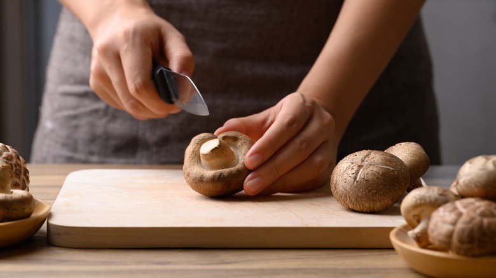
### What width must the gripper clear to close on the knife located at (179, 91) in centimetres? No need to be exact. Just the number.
3

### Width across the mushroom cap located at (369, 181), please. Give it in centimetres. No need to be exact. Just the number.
6

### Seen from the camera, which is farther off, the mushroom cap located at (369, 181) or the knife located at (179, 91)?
knife

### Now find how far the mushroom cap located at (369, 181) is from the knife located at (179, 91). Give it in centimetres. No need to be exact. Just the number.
23

